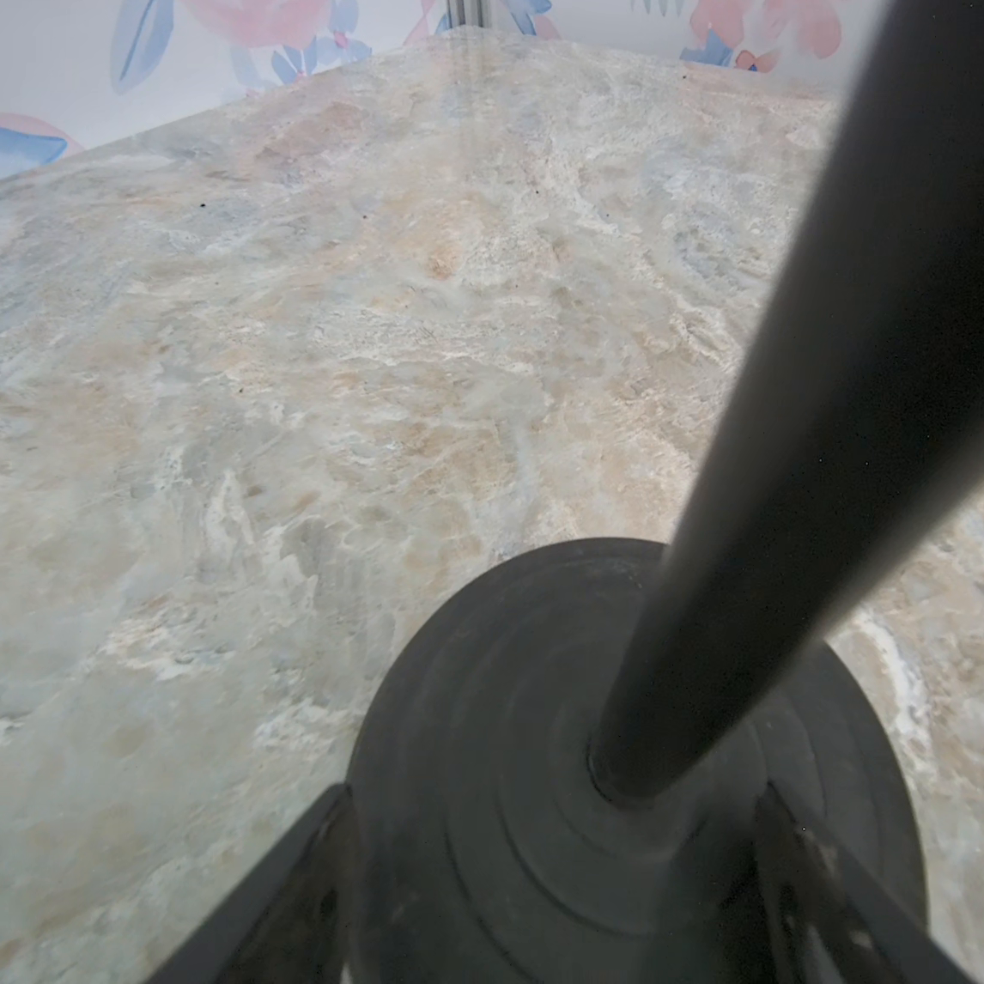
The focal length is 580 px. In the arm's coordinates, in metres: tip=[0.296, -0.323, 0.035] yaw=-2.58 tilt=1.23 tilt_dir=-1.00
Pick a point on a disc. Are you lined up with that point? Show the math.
Disc: at (517, 882)
Spot straight below the gripper: (563, 822)
Offset right in the picture ≈ -0.008 m
Offset up in the picture ≈ -0.008 m
Picture right, in the arm's axes = (cos(yaw), sin(yaw)) = (cos(-2.58), sin(-2.58)) = (-0.846, -0.533)
Picture up, in the arm's axes = (-sin(yaw), cos(yaw)) = (0.533, -0.846)
Move = offset right × picture right + offset up × picture up = -0.008 × (-0.846, -0.533) + (-0.008) × (0.533, -0.846) = (0.003, 0.011) m
Target = tip + move = (0.296, -0.323) + (0.003, 0.011) = (0.299, -0.312) m
Distance to move = √(0.003² + 0.011²) = 0.011 m
Lined up (within 0.02 m)? 0.011 < 0.02, so yes
